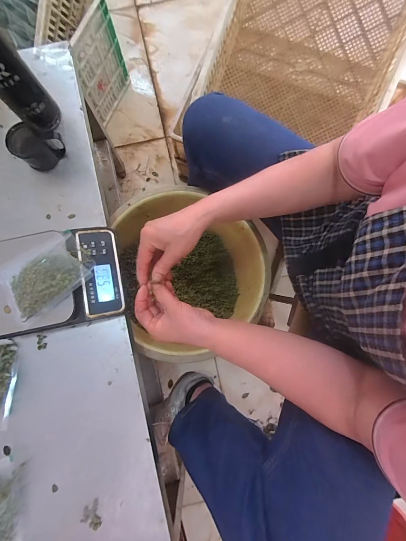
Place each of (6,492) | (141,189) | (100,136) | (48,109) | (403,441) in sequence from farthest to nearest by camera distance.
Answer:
(141,189) → (100,136) → (48,109) → (6,492) → (403,441)

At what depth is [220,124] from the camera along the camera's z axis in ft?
1.42

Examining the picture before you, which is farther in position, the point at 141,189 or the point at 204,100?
the point at 141,189

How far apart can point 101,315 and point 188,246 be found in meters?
0.18

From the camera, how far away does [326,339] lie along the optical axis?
0.42 meters

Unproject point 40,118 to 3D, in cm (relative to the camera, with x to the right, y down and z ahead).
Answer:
(-29.4, -27.5, 48.5)

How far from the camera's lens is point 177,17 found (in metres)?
1.12

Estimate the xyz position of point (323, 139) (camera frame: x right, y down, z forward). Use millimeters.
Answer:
(361, -394, 797)

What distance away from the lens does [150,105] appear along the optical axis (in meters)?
1.04

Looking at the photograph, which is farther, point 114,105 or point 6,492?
point 114,105

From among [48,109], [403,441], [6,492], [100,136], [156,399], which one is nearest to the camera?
[403,441]

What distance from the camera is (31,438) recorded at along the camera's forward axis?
43.2 centimetres

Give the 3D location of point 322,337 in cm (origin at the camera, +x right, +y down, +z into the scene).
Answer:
(19.1, 10.8, 42.5)

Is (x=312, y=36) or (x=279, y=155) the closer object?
(x=279, y=155)

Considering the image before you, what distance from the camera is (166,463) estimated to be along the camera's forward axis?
0.64 m

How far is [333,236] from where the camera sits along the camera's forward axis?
413 millimetres

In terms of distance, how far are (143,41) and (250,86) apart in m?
0.64

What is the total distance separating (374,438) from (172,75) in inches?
50.43

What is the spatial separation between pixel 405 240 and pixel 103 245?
40.9 cm

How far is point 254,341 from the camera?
1.180 feet

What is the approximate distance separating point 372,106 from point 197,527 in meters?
1.35

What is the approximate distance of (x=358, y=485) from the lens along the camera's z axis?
29.4 cm

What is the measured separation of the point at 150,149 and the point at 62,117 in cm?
52.8
